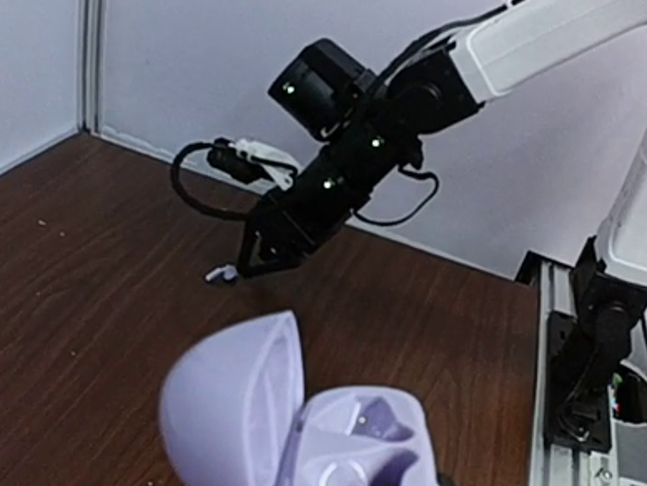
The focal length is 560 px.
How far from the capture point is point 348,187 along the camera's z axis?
47.5cm

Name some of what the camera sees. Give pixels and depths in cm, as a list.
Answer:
- case (350, 475): 7.1 cm

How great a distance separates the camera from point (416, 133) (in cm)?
42.7

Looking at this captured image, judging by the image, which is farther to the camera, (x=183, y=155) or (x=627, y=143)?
(x=183, y=155)

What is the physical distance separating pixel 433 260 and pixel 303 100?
309 mm

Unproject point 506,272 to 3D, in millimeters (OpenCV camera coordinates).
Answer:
(250, 42, 740)

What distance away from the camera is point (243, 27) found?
2.289 feet

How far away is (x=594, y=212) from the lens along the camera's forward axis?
654mm

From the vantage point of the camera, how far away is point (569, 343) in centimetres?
51.0

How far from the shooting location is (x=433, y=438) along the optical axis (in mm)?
458

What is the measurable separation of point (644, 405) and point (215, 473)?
588 millimetres

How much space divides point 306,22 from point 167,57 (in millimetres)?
225

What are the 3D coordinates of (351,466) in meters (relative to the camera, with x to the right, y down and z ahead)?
(0.004, 0.030, 0.072)

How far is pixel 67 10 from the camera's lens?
71.1 cm

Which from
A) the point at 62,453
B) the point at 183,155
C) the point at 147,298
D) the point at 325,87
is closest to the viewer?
the point at 62,453

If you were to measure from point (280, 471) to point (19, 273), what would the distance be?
0.551 metres

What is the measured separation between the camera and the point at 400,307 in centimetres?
60.0

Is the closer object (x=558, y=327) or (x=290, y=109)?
(x=290, y=109)
